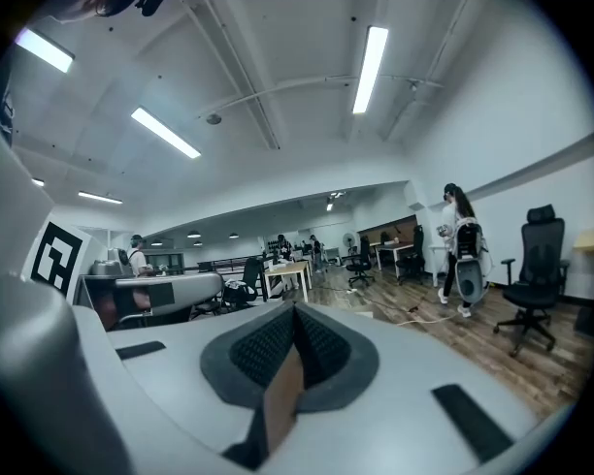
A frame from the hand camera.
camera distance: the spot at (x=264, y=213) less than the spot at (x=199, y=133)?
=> No
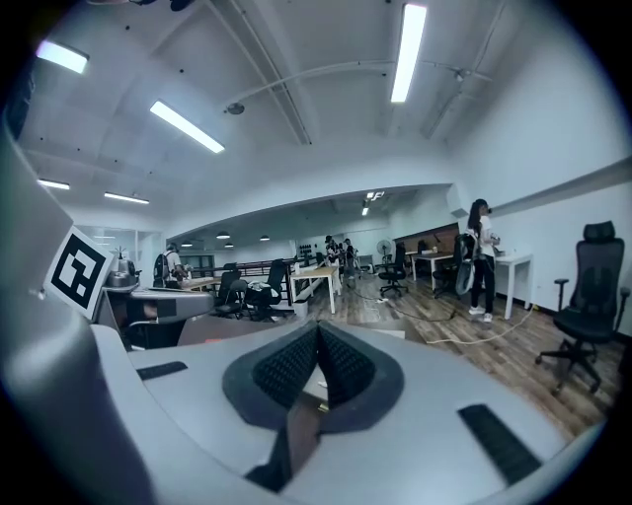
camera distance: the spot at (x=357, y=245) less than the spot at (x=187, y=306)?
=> No
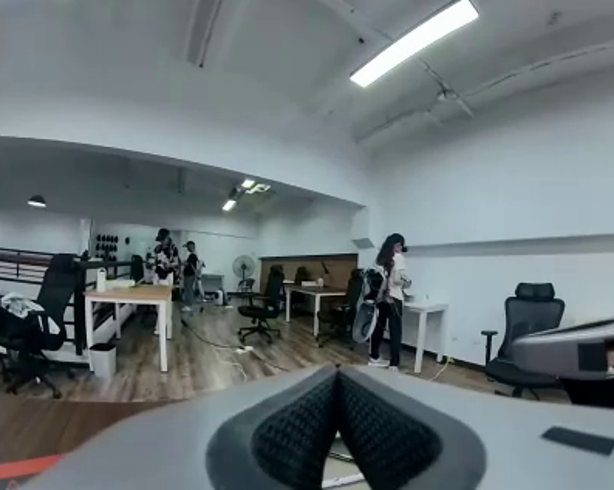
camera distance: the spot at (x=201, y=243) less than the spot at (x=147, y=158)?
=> No
